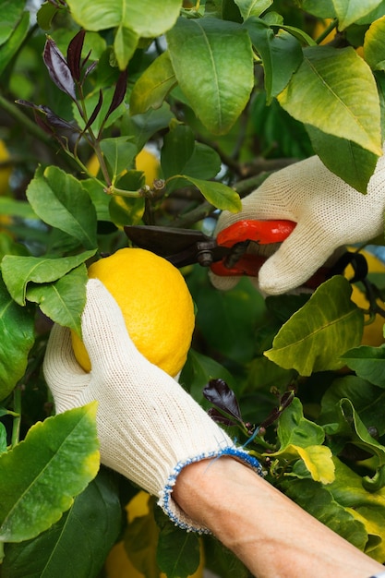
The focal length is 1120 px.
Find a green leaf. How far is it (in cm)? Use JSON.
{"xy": [212, 69], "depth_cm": 71.9}
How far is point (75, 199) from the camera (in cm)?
85.7
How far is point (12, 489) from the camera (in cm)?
72.3
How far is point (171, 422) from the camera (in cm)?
76.8
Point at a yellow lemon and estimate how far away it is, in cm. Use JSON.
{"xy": [147, 307], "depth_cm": 80.1}
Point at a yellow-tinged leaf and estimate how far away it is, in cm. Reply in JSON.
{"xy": [336, 96], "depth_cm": 74.0}
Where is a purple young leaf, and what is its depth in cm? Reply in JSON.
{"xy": [58, 68], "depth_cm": 78.4}
